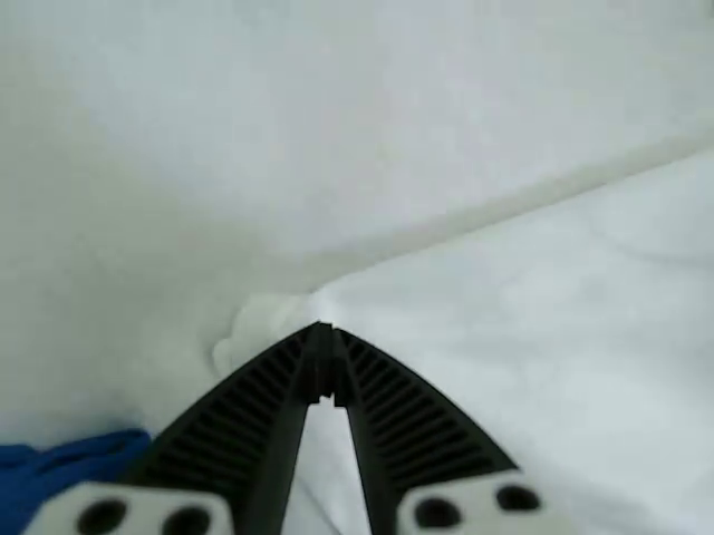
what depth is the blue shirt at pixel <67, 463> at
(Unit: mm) Approximately 152 mm.
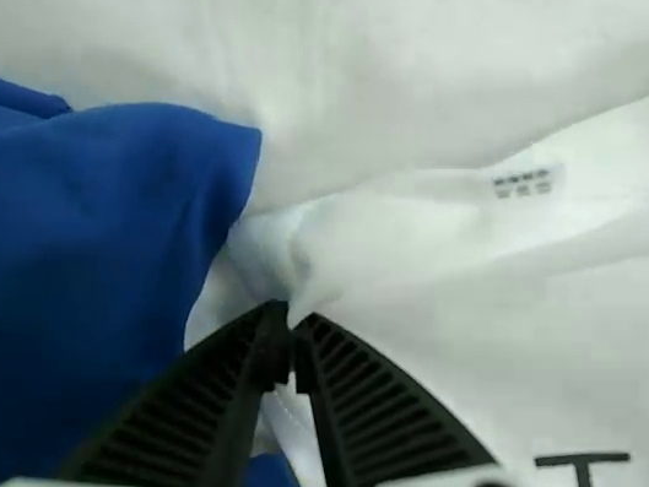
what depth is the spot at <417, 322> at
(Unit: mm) Approximately 137 mm.
